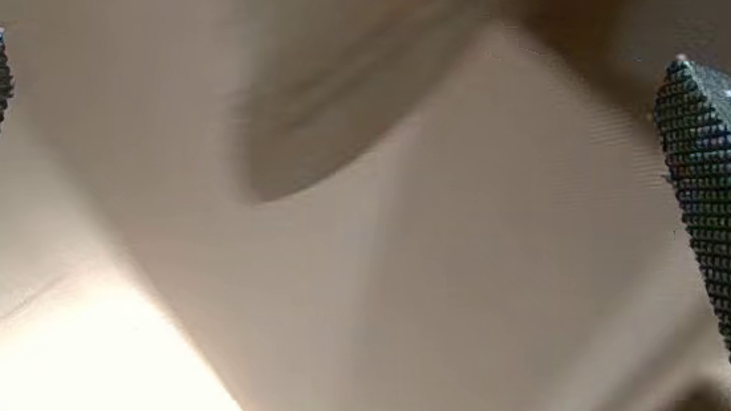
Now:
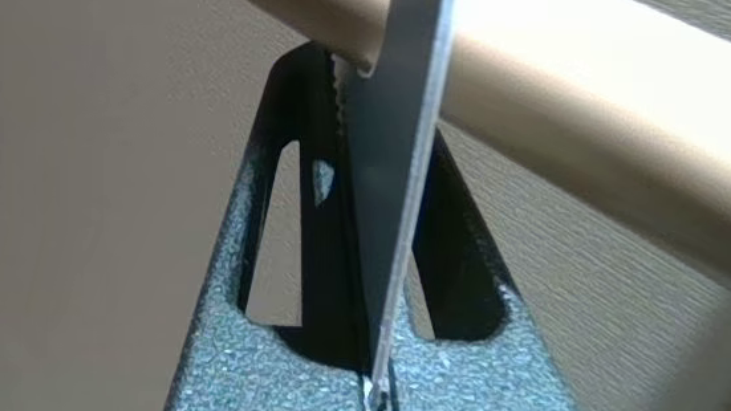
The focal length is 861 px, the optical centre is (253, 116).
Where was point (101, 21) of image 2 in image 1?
out of view
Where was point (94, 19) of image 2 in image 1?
out of view
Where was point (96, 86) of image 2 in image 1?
out of view
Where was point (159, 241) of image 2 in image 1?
out of view
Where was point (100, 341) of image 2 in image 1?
out of view
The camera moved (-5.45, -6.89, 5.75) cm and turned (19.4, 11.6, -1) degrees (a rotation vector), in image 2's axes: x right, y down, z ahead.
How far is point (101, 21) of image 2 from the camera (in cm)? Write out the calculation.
Same point in image 1: out of view, so can't triangulate
Estimated depth ≈ 27.4 cm
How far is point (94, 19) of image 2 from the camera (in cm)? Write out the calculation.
Same point in image 1: out of view, so can't triangulate
Estimated depth ≈ 27.6 cm
